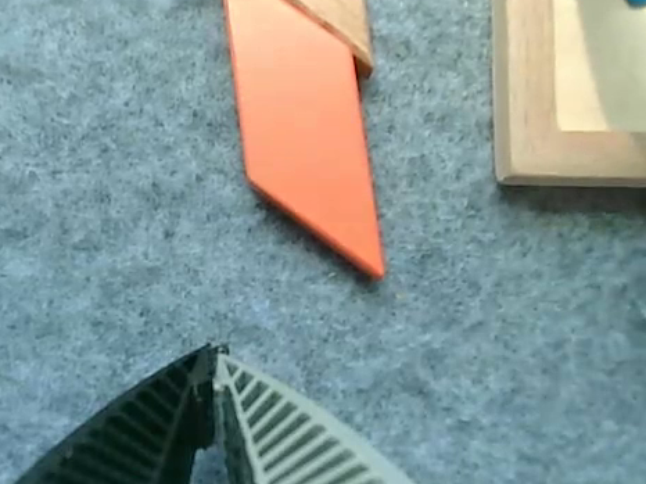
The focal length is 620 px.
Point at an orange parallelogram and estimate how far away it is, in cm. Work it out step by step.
Pixel: (301, 122)
Opposite edges: (241, 127), (361, 109)
Size in pixels = √((361 − 241)² + (127 − 109)²) = 121 px
True size ≈ 2.5 cm
Distance from the camera = focal length × true size ÷ size in pixels = 620 × 2.5 ÷ 121 = 12.8 cm
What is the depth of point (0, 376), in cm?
13.4
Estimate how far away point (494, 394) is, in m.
0.133
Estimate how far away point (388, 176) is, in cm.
13.7
